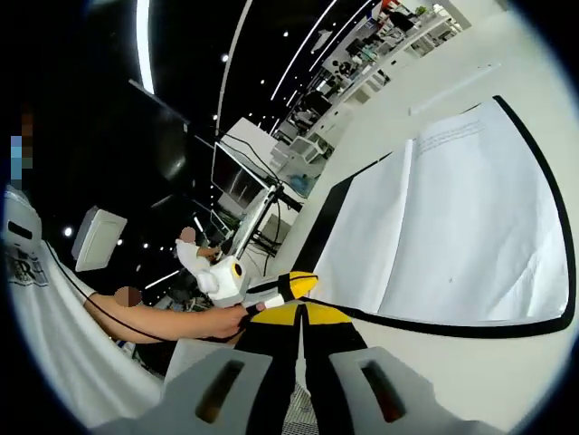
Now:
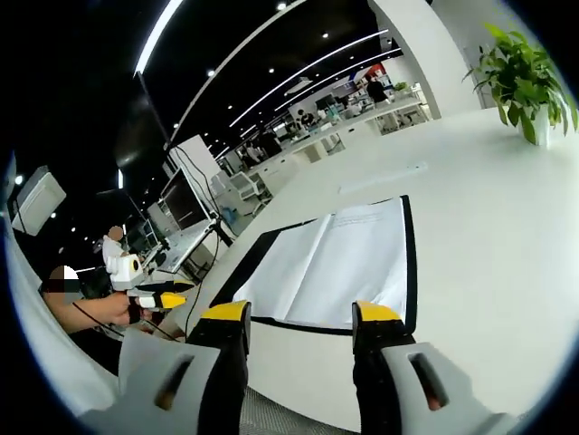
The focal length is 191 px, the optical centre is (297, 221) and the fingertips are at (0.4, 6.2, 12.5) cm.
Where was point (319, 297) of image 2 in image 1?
[432, 267]
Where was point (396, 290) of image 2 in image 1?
[553, 243]
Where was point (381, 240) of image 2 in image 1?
[499, 156]
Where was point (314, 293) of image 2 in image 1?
[422, 258]
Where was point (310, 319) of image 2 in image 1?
[419, 310]
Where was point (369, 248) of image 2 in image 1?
[488, 170]
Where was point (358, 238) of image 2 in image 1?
[465, 159]
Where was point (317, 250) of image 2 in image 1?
[411, 185]
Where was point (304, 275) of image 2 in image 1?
[401, 228]
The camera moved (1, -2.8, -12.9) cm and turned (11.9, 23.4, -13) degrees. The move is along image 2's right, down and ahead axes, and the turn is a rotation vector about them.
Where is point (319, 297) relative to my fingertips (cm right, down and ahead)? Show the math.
Match in image 1: (432, 267)
Lens distortion: too large to triangulate
Depth by eye ~ 28.4 cm
Right of the camera ~ 3.6 cm
Down from the camera ~ 12.0 cm
From the fingertips = (right, down, depth) - fingertips = (3.6, 12.0, 28.4) - (0.4, 6.2, 12.5) = (3.2, 5.8, 15.9) cm
Between the fingers? no
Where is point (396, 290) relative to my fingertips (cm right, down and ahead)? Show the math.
Match in image 1: (553, 243)
Lens distortion: too large to triangulate
Depth by eye ~ 21.6 cm
Right of the camera ~ 13.1 cm
Down from the camera ~ 9.1 cm
From the fingertips = (right, down, depth) - fingertips = (13.1, 9.1, 21.6) - (0.4, 6.2, 12.5) = (12.7, 2.9, 9.1) cm
Between the fingers? no
